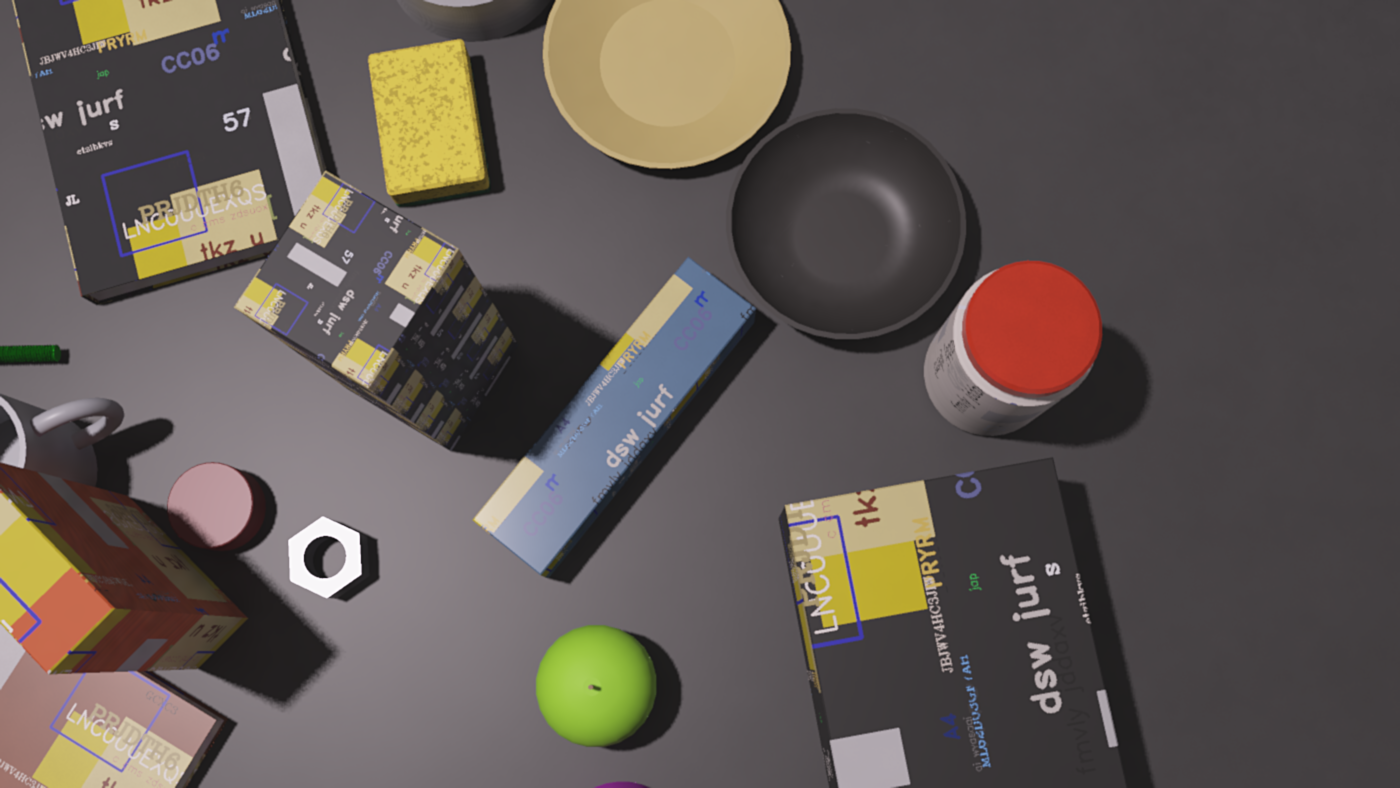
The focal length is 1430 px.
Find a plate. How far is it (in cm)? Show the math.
Location: (666, 74)
Edge pixels: (548, 84), (784, 84)
Apparent size = 784 - 548 = 236 px
Actual size ≈ 13.8 cm
Depth = focal length · actual size / apparent size = 1430 · 13.8 / 236 = 83.6 cm
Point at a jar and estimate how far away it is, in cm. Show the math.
Location: (1013, 348)
Edge pixels: (968, 290), (1053, 403)
Apparent size = √((1053 - 968)² + (403 - 290)²) = 141 px
Actual size ≈ 7.1 cm
Depth = focal length · actual size / apparent size = 1430 · 7.1 / 141 = 72.0 cm
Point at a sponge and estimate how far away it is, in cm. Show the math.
Location: (429, 123)
Edge pixels: (416, 47), (440, 200)
Apparent size = √((440 - 416)² + (200 - 47)²) = 155 px
Actual size ≈ 9.1 cm
Depth = focal length · actual size / apparent size = 1430 · 9.1 / 155 = 84.0 cm
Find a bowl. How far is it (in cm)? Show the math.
Location: (845, 223)
Edge pixels: (726, 223), (965, 223)
Apparent size = 965 - 726 = 239 px
Actual size ≈ 13.5 cm
Depth = focal length · actual size / apparent size = 1430 · 13.5 / 239 = 80.8 cm
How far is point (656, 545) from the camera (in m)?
0.805
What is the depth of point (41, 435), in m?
0.748
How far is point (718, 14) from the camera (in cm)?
85.6
